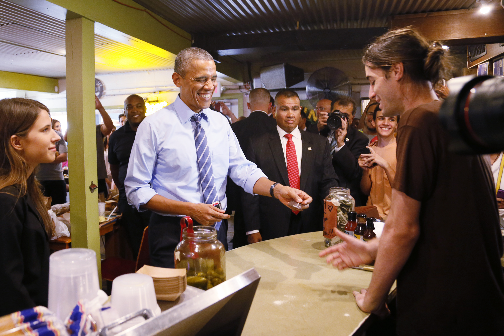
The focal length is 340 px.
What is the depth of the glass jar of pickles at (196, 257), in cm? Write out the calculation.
Edge pixels: (203, 225), (203, 289)
Actual size ≈ 20.9 cm
Size in pixels = 289 − 225 = 64 px
Distance from the camera = focal length × actual size ÷ size in pixels = 340 × 20.9 ÷ 64 = 111.0 cm
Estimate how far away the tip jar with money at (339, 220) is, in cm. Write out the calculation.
Edge pixels: (337, 187), (337, 243)
Actual size ≈ 28.9 cm
Size in pixels = 243 − 187 = 56 px
Distance from the camera = focal length × actual size ÷ size in pixels = 340 × 28.9 ÷ 56 = 175.5 cm
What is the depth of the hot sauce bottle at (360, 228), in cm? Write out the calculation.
Edge pixels: (363, 213), (358, 239)
Actual size ≈ 12.2 cm
Size in pixels = √((363 − 358)² + (239 − 213)²) = 26 px
Distance from the camera = focal length × actual size ÷ size in pixels = 340 × 12.2 ÷ 26 = 159.5 cm
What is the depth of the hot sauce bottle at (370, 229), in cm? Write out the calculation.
Edge pixels: (368, 217), (367, 241)
Actual size ≈ 11.3 cm
Size in pixels = √((368 − 367)² + (241 − 217)²) = 24 px
Distance from the camera = focal length × actual size ÷ size in pixels = 340 × 11.3 ÷ 24 = 160.1 cm
